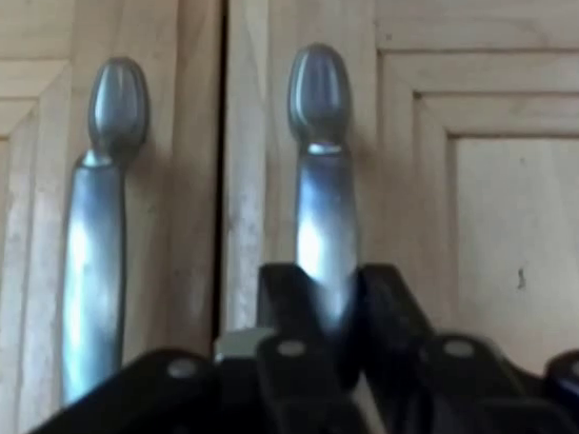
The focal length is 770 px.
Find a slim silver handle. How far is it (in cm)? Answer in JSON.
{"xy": [117, 116], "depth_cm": 19.2}
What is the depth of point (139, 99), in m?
0.195
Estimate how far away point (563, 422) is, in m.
0.101
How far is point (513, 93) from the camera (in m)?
0.193
